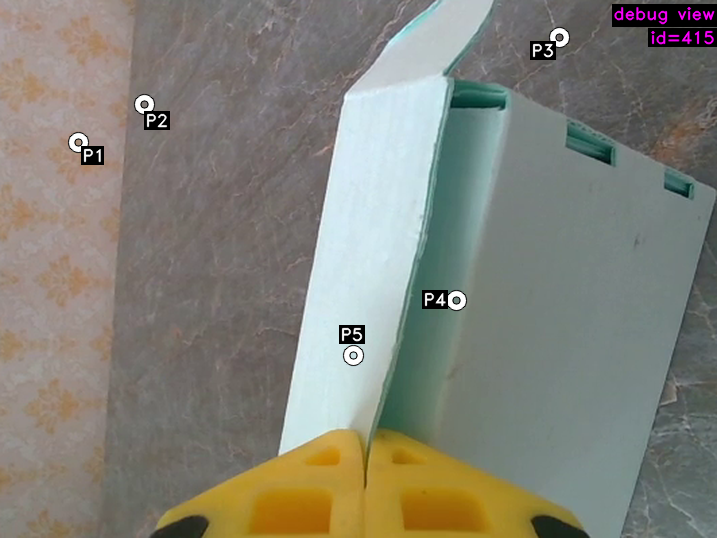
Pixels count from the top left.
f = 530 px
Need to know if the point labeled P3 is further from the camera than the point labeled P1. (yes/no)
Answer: No.
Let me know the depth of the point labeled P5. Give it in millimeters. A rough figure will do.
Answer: 94 mm.
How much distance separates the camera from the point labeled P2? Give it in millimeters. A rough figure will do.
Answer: 528 mm.
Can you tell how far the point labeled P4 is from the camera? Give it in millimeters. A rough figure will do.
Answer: 87 mm.
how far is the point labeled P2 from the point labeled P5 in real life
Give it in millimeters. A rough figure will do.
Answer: 517 mm.
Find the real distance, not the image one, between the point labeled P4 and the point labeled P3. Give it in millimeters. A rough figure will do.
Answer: 144 mm.
